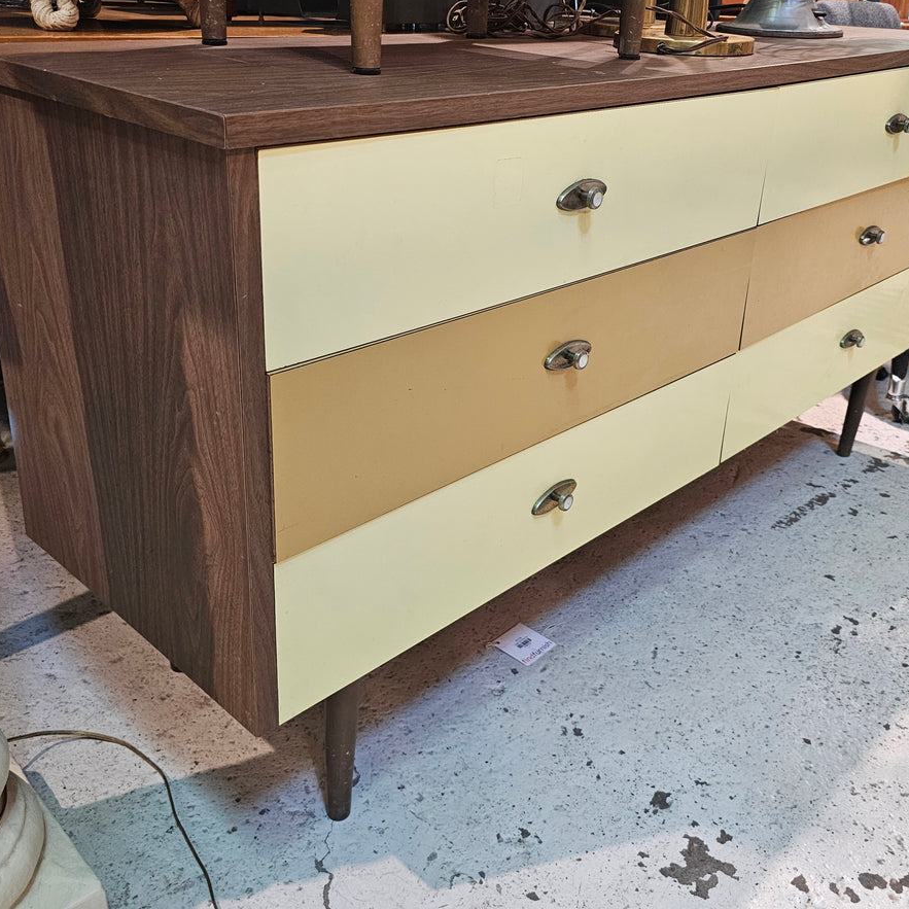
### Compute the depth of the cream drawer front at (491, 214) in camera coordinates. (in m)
1.560 metres.

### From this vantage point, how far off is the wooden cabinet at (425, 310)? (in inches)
Around 60.3 inches.

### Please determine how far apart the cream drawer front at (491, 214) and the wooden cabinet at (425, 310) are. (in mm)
approx 125 millimetres

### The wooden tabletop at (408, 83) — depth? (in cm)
It's about 154.8 centimetres away.

